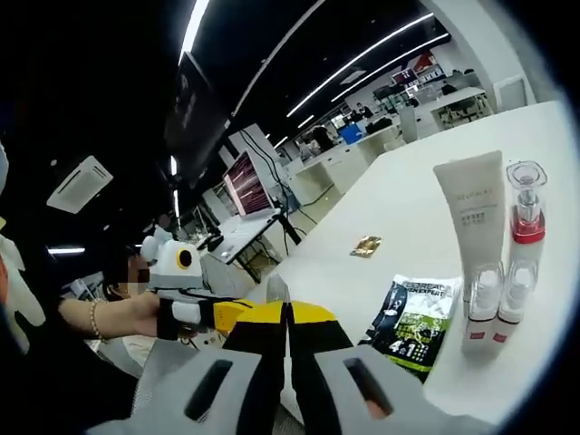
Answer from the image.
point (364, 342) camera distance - 20.8 cm.
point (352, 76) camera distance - 427.9 cm.
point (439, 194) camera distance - 36.1 cm.
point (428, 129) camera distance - 152.3 cm.
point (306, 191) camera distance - 385.1 cm.
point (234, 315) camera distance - 15.4 cm.
